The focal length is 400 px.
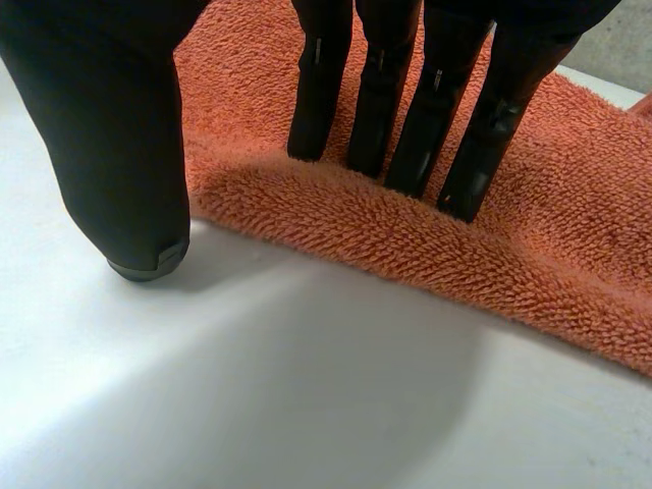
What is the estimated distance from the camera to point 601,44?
528 mm

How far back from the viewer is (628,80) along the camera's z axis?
52.3cm
